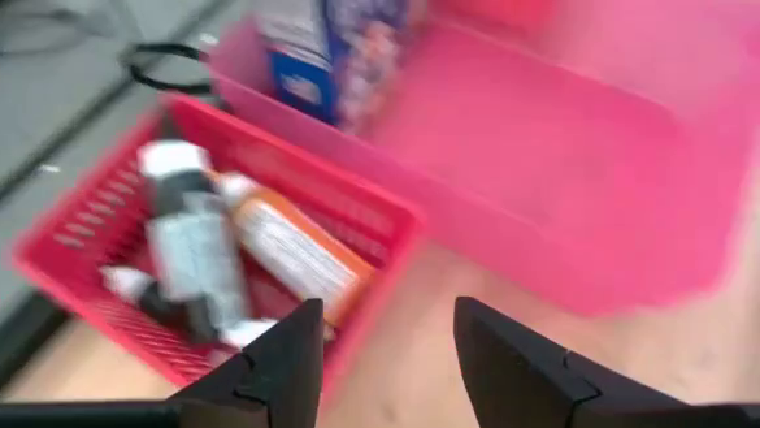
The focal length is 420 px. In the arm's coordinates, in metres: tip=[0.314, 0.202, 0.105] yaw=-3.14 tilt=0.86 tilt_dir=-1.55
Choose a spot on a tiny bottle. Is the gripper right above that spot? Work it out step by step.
Tiny bottle: at (320, 268)
Where the gripper would land: (375, 388)
Gap right in the picture: about -0.025 m
Gap up in the picture: about 0.047 m
Picture right, in the arm's axes = (cos(yaw), sin(yaw)) = (cos(-3.14), sin(-3.14)) = (-1.000, -0.002)
Picture up, in the arm's axes = (-sin(yaw), cos(yaw)) = (0.002, -1.000)
Move = gap right * picture right + gap up * picture up = -0.025 * (-1.000, -0.002) + 0.047 * (0.002, -1.000) = (0.025, -0.047) m
New position = tip + move = (0.314, 0.202) + (0.025, -0.047) = (0.339, 0.155) m
Distance to move = sqrt(0.025^2 + (-0.047)^2) = 0.053 m
Lined up (within 0.02 m)? 0.053 >= 0.02, so no
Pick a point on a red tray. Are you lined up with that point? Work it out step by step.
Red tray: at (88, 234)
Where the gripper would land: (375, 388)
Gap right in the picture: about -0.140 m
Gap up in the picture: about 0.066 m
Picture right, in the arm's axes = (cos(yaw), sin(yaw)) = (cos(-3.14), sin(-3.14)) = (-1.000, -0.002)
Picture up, in the arm's axes = (-sin(yaw), cos(yaw)) = (0.002, -1.000)
Move = gap right * picture right + gap up * picture up = -0.140 * (-1.000, -0.002) + 0.066 * (0.002, -1.000) = (0.140, -0.066) m
New position = tip + move = (0.314, 0.202) + (0.140, -0.066) = (0.454, 0.136) m
Distance to move = sqrt(0.140^2 + (-0.066)^2) = 0.155 m
Lined up (within 0.02 m)? 0.155 >= 0.02, so no
